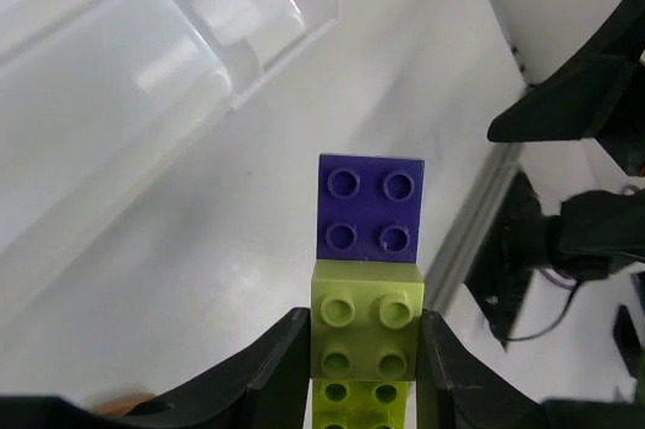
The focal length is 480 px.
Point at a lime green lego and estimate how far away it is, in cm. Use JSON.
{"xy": [366, 303], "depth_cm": 13.3}
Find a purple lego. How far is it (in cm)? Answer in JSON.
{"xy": [369, 193], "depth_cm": 14.2}
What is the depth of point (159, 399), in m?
0.08
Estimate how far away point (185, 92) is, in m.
0.30
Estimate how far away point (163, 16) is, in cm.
29.0
